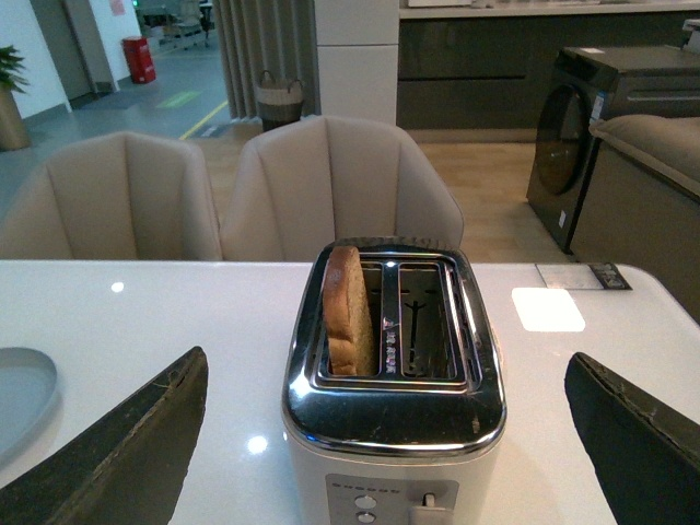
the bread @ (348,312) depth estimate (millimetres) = 310
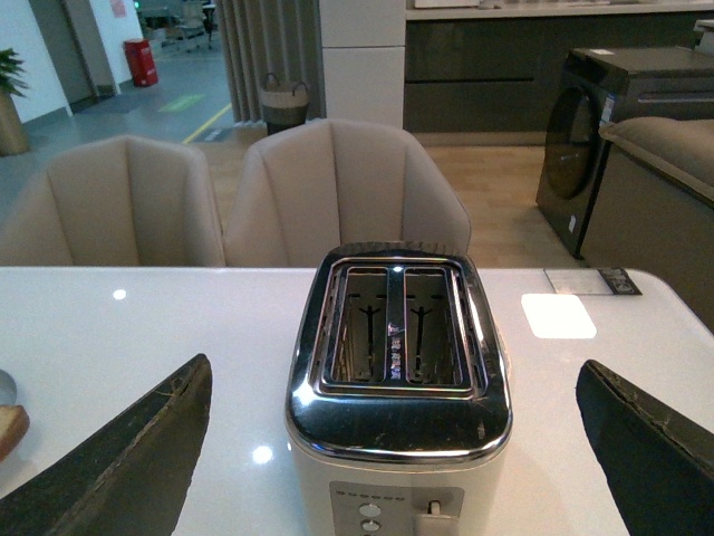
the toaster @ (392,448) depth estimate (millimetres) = 261
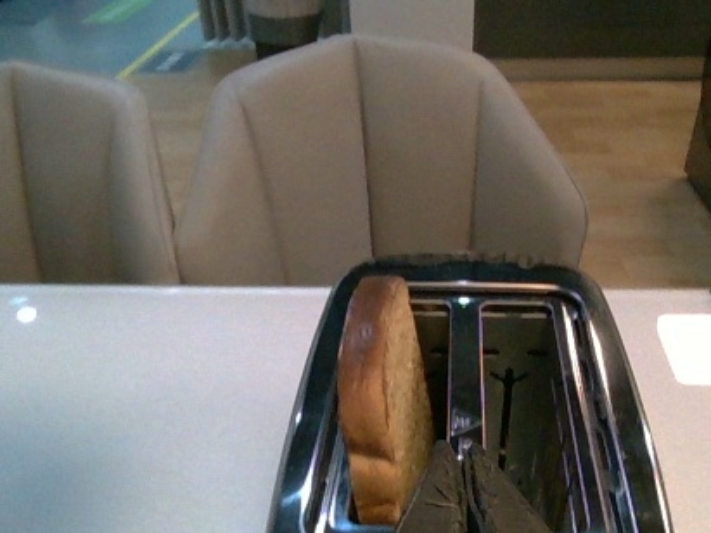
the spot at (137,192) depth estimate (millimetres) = 784
